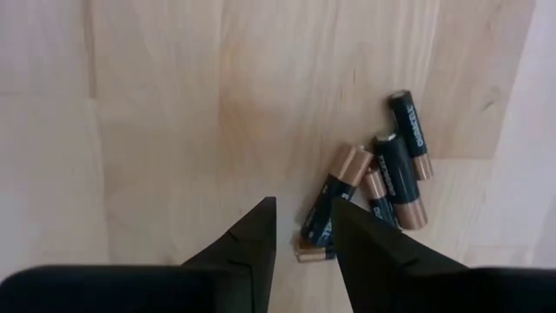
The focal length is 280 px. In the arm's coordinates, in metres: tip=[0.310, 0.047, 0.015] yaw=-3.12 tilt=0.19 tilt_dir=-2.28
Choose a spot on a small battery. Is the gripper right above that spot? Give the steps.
Small battery: pixel (391, 150)
Spot straight below the gripper: (296, 187)
Error right in the picture ~ 0.040 m
Error up in the picture ~ 0.018 m
Picture right, in the arm's axes = (cos(yaw), sin(yaw)) = (cos(-3.12), sin(-3.12)) = (-1.000, -0.022)
Picture up, in the arm's axes = (-sin(yaw), cos(yaw)) = (0.022, -1.000)
Move = error right * picture right + error up * picture up = 0.040 * (-1.000, -0.022) + 0.018 * (0.022, -1.000) = (-0.040, -0.019) m
New position = tip + move = (0.310, 0.047) + (-0.040, -0.019) = (0.270, 0.028) m
Length of the move = sqrt((-0.040)**2 + (-0.019)**2) = 0.044 m
Lined up (within 0.02 m)? 0.044 >= 0.02, so no
